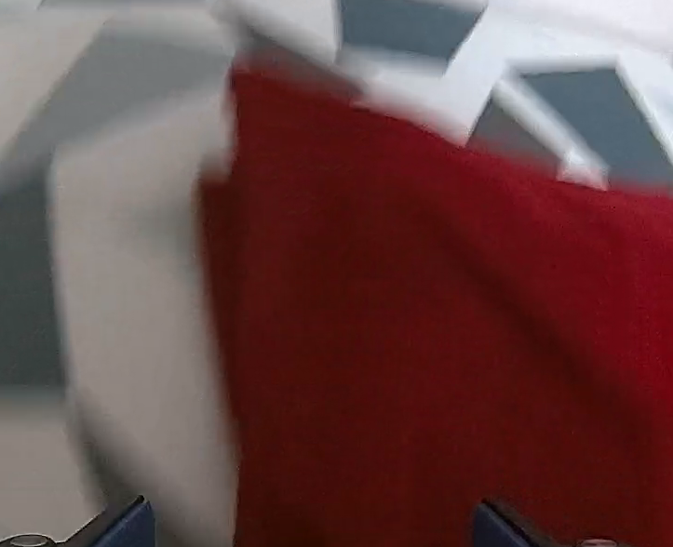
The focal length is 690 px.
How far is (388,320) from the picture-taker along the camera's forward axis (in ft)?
0.766

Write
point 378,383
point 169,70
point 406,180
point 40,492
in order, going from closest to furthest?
point 40,492, point 378,383, point 406,180, point 169,70

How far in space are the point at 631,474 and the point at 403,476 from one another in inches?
3.25

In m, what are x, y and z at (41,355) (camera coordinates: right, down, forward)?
(-0.101, 0.027, 0.221)

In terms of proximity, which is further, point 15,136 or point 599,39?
point 599,39

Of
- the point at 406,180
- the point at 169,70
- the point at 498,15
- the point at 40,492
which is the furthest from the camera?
the point at 498,15

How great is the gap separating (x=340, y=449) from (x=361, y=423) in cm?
1.1

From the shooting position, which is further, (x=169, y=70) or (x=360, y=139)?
(x=169, y=70)

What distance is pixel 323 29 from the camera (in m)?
0.400

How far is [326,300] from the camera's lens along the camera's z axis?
235 millimetres

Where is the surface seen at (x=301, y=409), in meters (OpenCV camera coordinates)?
(-0.011, 0.042, 0.210)

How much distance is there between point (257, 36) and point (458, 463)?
0.275 meters

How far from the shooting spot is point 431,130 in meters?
0.296

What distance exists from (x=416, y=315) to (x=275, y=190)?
2.87 inches

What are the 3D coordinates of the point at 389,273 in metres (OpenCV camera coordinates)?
(0.019, 0.000, 0.245)

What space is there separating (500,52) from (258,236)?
0.826 ft

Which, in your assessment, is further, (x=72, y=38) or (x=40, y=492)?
(x=72, y=38)

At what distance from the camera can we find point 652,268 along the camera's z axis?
0.890 feet

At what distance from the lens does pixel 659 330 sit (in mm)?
254

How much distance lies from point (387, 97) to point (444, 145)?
0.080 meters

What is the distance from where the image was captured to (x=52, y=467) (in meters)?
0.194

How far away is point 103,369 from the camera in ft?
0.724

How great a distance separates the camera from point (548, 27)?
0.466 meters
